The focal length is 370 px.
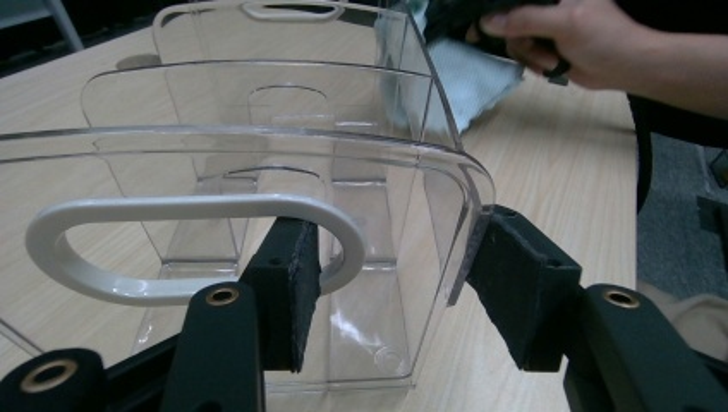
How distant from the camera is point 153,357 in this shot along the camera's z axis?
2.59 inches

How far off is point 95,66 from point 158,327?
1.211 feet

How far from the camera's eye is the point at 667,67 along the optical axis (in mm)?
281

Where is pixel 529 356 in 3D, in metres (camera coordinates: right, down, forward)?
(0.036, 0.033, 0.080)

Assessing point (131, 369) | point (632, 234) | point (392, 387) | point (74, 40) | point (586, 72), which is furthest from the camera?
point (74, 40)

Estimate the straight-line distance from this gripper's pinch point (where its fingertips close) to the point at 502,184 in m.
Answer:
0.211

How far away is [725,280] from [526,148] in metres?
1.112

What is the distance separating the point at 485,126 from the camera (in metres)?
0.356

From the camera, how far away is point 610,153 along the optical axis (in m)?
0.331

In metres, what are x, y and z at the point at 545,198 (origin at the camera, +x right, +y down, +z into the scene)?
(0.141, -0.005, 0.286)

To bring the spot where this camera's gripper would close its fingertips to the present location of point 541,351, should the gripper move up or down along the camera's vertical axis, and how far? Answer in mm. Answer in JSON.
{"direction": "down", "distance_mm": 25}

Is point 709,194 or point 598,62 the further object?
point 709,194

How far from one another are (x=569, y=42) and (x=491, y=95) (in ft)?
0.212

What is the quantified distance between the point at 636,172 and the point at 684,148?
1533mm

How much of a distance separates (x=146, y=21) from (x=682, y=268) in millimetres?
2837

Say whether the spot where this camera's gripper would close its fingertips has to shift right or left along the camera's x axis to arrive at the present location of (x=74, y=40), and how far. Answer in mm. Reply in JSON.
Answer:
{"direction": "left", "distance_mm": 1315}

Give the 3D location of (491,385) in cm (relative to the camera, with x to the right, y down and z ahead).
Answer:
(6.5, 9.0, 18.5)

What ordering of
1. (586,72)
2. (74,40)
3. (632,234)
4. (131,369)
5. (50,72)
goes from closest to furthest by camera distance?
(131,369) < (632,234) < (586,72) < (50,72) < (74,40)

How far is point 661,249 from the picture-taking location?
1.077 m

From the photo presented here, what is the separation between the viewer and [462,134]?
1.126ft

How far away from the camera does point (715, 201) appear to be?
122.1 cm

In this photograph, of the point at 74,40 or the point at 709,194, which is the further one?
the point at 74,40

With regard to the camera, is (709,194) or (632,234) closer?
(632,234)

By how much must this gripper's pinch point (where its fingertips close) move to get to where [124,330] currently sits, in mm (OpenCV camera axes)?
(-138, 60, 85)

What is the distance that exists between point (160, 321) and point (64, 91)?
316 millimetres

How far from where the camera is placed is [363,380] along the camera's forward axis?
0.601ft

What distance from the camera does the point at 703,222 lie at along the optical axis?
1157 millimetres
